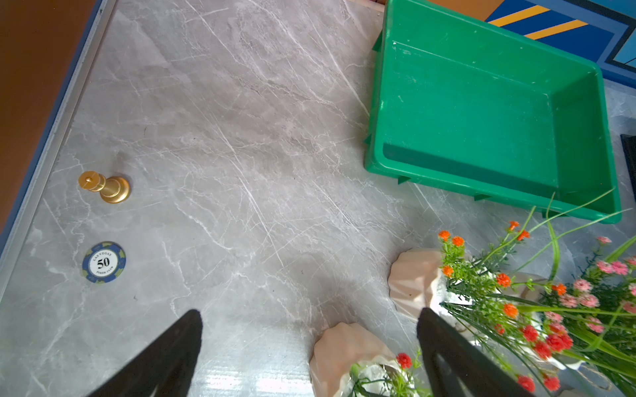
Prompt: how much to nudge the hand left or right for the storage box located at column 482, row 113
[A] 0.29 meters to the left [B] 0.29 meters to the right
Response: B

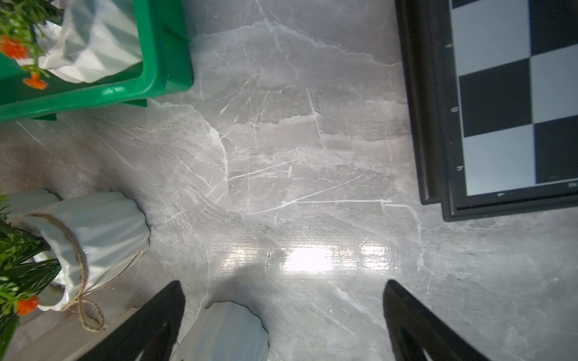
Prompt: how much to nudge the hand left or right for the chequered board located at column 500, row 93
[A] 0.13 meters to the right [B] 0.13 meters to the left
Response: A

